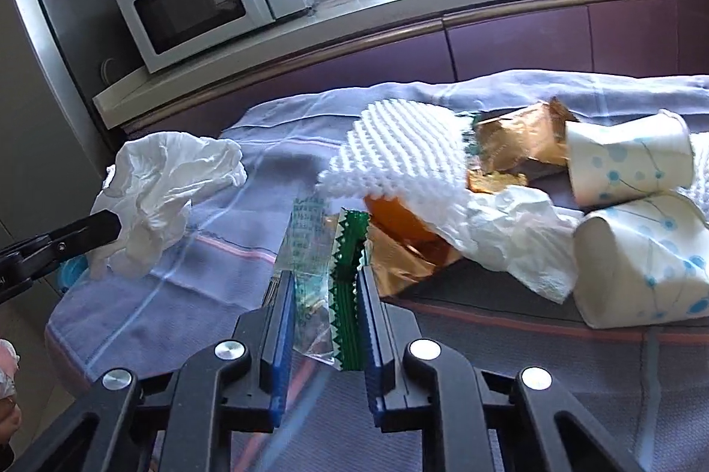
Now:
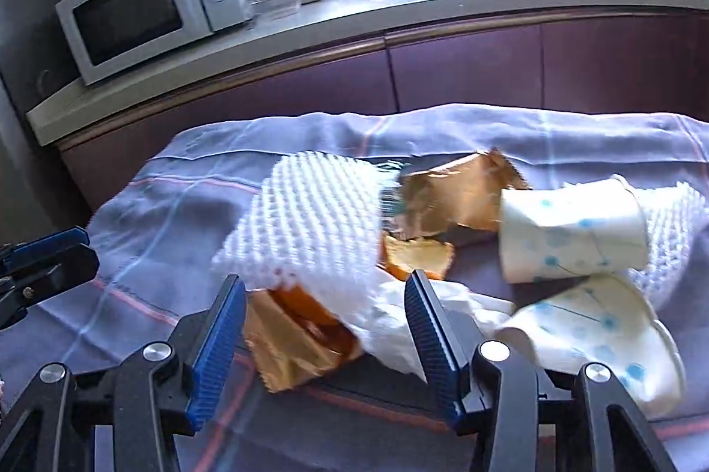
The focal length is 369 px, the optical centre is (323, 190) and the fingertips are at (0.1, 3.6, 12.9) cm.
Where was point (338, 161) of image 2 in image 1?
[418, 106]
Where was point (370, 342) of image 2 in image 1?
[465, 241]
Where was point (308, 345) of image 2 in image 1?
[405, 257]
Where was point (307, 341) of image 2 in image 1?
[404, 254]
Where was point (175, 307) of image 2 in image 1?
[264, 243]
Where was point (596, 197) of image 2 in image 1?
[647, 126]
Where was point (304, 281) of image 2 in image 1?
[403, 189]
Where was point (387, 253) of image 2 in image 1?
[470, 182]
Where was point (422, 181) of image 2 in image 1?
[493, 126]
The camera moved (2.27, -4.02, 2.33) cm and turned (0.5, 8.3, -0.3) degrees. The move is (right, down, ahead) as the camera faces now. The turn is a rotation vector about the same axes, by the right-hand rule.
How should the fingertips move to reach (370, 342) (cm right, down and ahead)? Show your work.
Same point in image 1: (465, 241)
Lens distortion: too large to triangulate
Depth by eye ≈ 14.8 cm
Right of the camera ≈ 2.0 cm
Down from the camera ≈ 6.5 cm
Offset = (right, down, depth) - fingertips = (2.0, 6.5, 14.8) - (0.1, 3.6, 12.9) = (1.9, 2.9, 1.9) cm
Would closing now pinch that exact spot? no
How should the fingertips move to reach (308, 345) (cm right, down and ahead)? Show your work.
Same point in image 1: (405, 257)
Lens distortion: too large to triangulate
Depth by eye ≈ 17.3 cm
Right of the camera ≈ -0.7 cm
Down from the camera ≈ 7.7 cm
Offset = (right, down, depth) - fingertips = (-0.7, 7.7, 17.3) - (0.1, 3.6, 12.9) = (-0.8, 4.1, 4.4) cm
Would closing now pinch that exact spot? no
